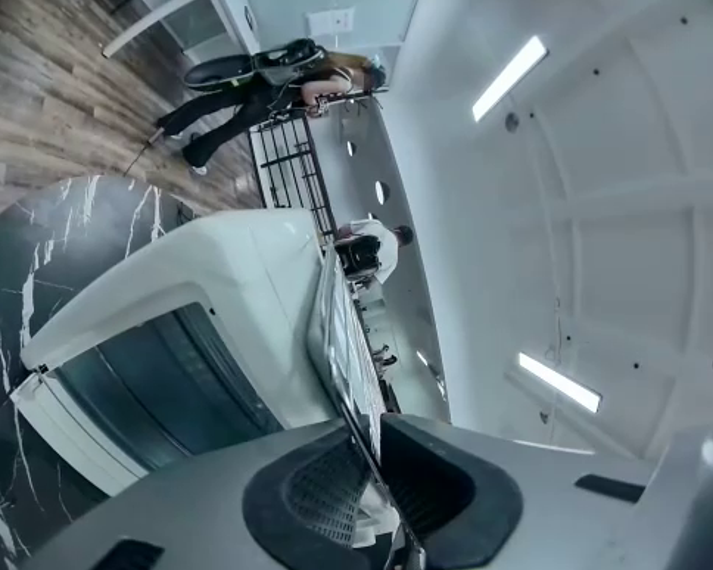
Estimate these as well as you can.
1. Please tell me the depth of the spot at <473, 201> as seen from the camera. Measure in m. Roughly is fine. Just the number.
3.15
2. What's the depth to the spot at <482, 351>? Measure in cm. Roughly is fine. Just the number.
350
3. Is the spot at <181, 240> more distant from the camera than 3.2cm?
Yes.
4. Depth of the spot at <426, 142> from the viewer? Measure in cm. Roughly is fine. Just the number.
304
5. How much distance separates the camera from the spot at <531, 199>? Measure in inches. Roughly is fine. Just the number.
96
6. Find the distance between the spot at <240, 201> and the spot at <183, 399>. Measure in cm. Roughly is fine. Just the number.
264
